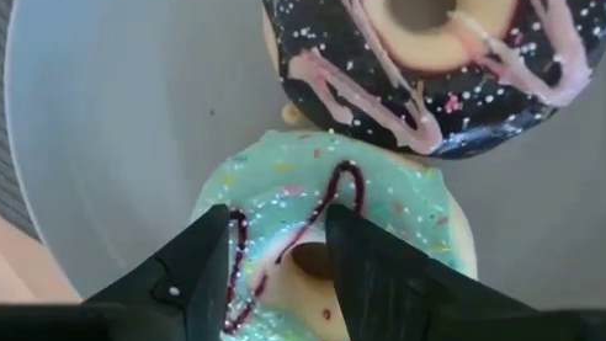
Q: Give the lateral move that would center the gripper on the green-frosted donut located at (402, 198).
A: right by 2.9 cm
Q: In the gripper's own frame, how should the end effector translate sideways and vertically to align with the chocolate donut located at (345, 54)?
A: right by 1.4 cm, up by 4.7 cm
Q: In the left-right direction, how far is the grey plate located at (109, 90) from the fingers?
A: left by 5.9 cm
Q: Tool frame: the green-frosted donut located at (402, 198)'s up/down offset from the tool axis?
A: up by 1.3 cm
